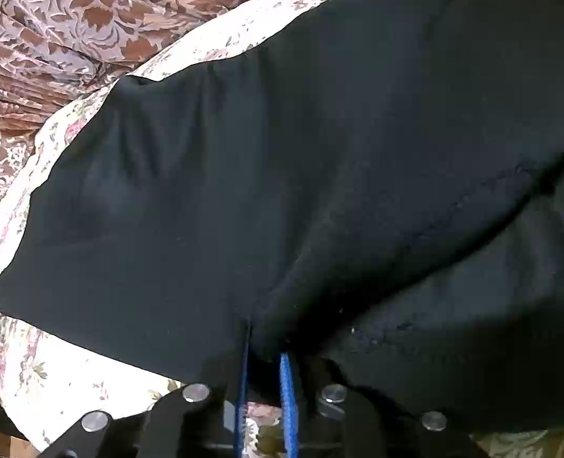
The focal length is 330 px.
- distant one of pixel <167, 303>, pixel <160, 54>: pixel <160, 54>
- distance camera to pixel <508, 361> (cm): 7.5
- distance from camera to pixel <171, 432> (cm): 5.8
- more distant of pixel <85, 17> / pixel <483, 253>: pixel <85, 17>
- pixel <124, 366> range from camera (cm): 14.8
